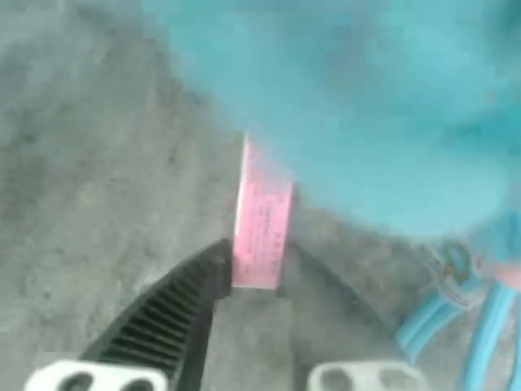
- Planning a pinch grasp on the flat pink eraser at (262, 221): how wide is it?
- The flat pink eraser at (262, 221) is roughly 17 millimetres across.
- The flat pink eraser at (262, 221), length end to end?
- At its longest, the flat pink eraser at (262, 221) measures roughly 43 millimetres.
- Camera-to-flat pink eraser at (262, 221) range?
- From the viewpoint of this photo, the flat pink eraser at (262, 221) is 116 millimetres away.
